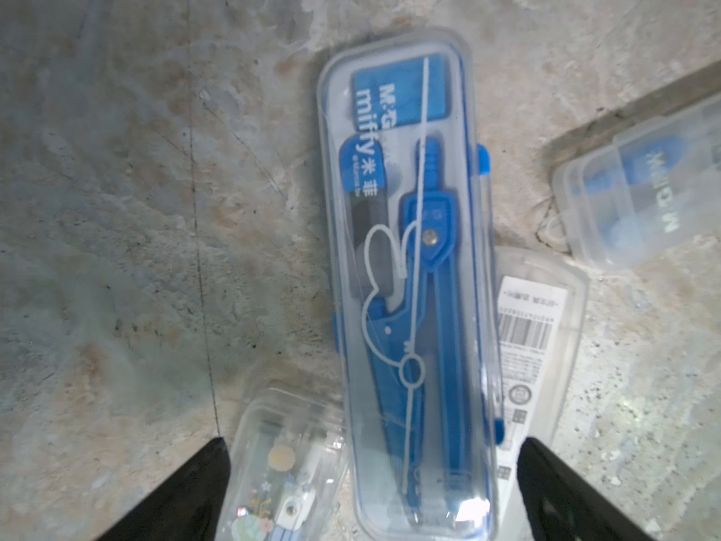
Quick one: depth of point <23, 112>? A rough figure will do. Say it as you would aloud. Twelve centimetres.
Need depth of point <497, 23> from the camera. A rough figure will do. Say it as you would aloud. Eleven centimetres.
What's the camera depth reading for point <303, 339>? A rough figure will do. Say it as you would aloud. Thirteen centimetres.
Estimate the true distance between point <261, 149> and the frosted case at <677, 187>. A rough figure will do. Say it as you would aloud. Fifteen centimetres.
how about the barcode label at <531, 337>, is it farther than 22 centimetres from the camera
(Y/N) N.
Depth of the frosted case at <677, 187> from the viewer? A rough figure will do. Say it as you would aloud. Ten centimetres.
Tell me the distance between the barcode label at <531, 337> and point <497, 23>. A rough figure will do. Say it as you would aloud. Eleven centimetres.
i need the depth for point <383, 198>
A rough figure will do. Say it as you would aloud. Ten centimetres.
